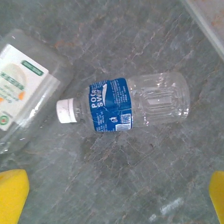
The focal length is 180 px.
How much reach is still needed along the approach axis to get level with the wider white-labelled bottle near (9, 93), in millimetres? 131 millimetres
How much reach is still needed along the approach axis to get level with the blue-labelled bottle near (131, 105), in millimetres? 123 millimetres
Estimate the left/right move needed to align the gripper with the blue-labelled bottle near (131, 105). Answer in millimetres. Right 14 millimetres
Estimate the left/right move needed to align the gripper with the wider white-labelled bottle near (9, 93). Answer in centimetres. Left 12.9 centimetres
